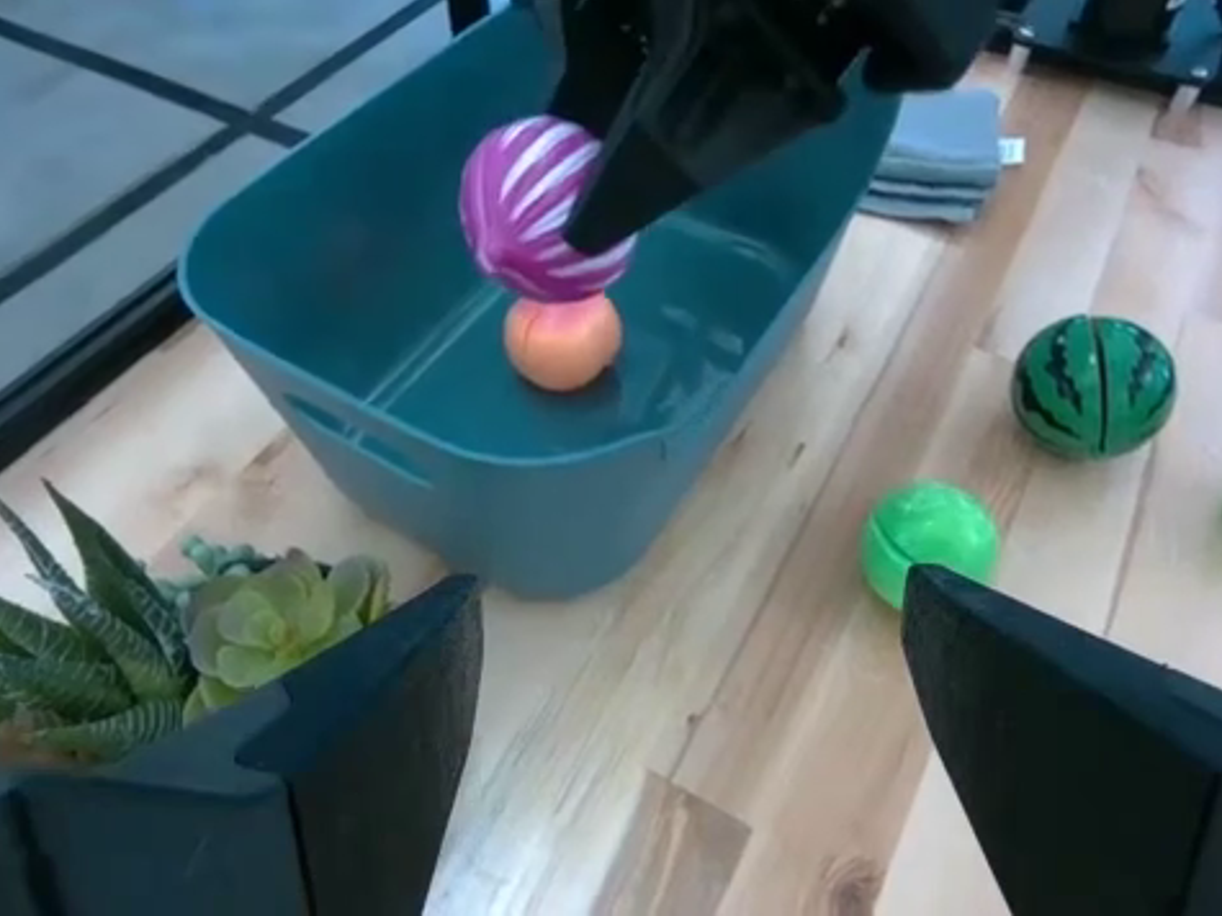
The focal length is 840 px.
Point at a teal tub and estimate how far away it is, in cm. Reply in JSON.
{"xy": [551, 492], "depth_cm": 24.6}
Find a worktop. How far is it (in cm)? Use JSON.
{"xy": [814, 737], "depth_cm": 30.3}
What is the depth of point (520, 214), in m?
0.238
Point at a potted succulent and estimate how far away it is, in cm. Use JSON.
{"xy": [117, 631], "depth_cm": 21.6}
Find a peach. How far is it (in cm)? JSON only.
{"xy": [562, 338], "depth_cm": 37.3}
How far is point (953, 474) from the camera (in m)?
0.374
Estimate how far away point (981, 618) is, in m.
0.088
